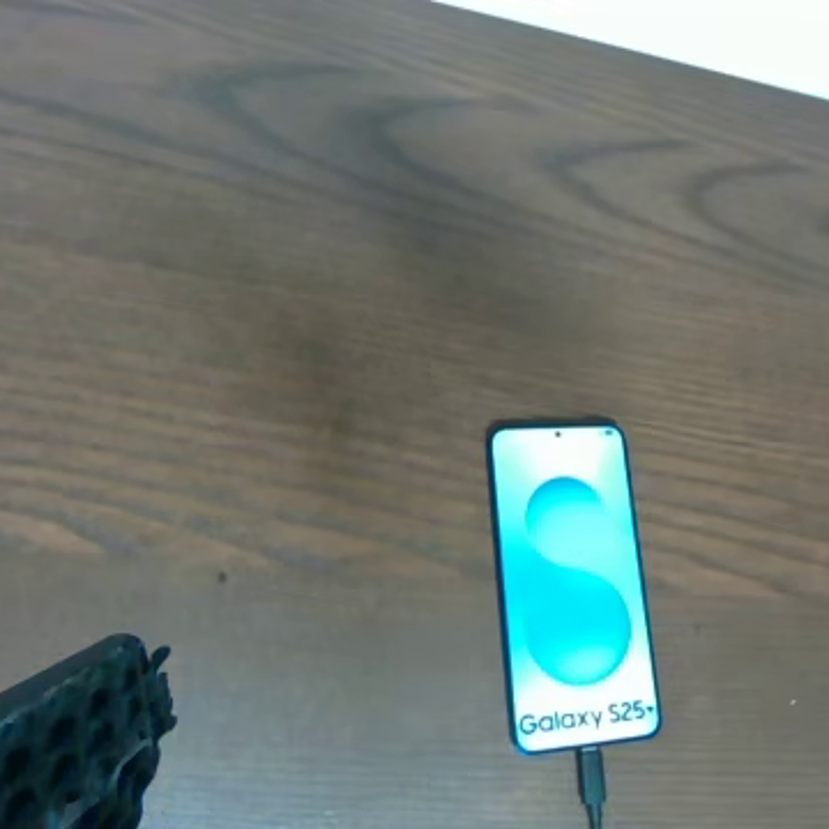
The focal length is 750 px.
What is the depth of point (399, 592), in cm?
35.5
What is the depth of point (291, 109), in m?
0.413
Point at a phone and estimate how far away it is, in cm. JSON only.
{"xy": [567, 551], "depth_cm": 37.4}
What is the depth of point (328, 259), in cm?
39.4
